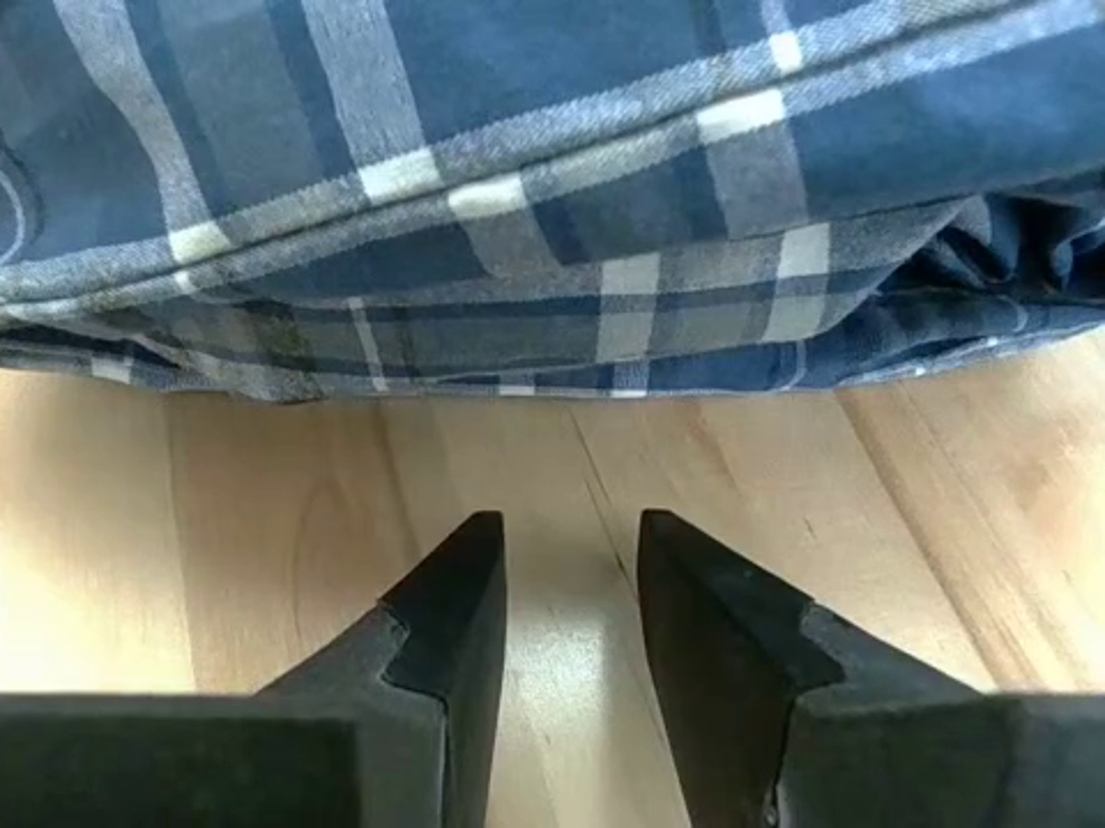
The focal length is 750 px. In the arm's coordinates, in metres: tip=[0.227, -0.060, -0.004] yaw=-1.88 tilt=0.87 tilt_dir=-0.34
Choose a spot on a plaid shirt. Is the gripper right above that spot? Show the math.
Plaid shirt: at (212, 249)
Spot straight below the gripper: (552, 582)
Gap right in the image ≈ -0.038 m
Gap up in the image ≈ 0.009 m
Image right, in the arm's axes = (cos(yaw), sin(yaw)) = (cos(-1.88), sin(-1.88)) = (-0.304, -0.953)
Image up, in the arm's axes = (-sin(yaw), cos(yaw)) = (0.953, -0.304)
Move = gap right × image right + gap up × image up = -0.038 × (-0.304, -0.953) + 0.009 × (0.953, -0.304) = (0.020, 0.033) m
Target = tip + move = (0.227, -0.060) + (0.020, 0.033) = (0.247, -0.027) m
Length of the move = √(0.020² + 0.033²) = 0.039 m
Lined up (within 0.02 m)? 0.039 ≥ 0.02, so no
